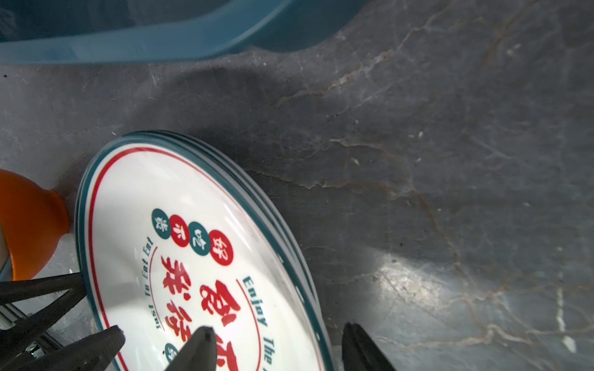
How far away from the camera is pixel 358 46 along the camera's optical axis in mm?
113

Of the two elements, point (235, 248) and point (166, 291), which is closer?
point (235, 248)

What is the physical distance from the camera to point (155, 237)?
15.5 centimetres

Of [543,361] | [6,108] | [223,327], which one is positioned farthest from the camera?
[6,108]

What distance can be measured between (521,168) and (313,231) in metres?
0.088

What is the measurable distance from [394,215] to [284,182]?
5.7 centimetres

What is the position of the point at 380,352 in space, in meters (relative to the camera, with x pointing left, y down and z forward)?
(-0.025, 0.046, 0.077)

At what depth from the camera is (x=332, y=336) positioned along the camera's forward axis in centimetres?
14.8

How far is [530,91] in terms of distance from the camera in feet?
0.311

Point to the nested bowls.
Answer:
(27, 222)

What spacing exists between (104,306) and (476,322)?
0.783 feet

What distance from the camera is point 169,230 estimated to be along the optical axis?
14.7 cm

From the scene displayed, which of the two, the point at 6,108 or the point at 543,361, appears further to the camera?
the point at 6,108

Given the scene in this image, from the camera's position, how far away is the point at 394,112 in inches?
4.42

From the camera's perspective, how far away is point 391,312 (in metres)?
0.130

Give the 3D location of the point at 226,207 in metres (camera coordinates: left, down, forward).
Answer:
(0.033, 0.009, 0.114)

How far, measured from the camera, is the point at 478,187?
0.348 ft

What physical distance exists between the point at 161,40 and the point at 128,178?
10.7 centimetres
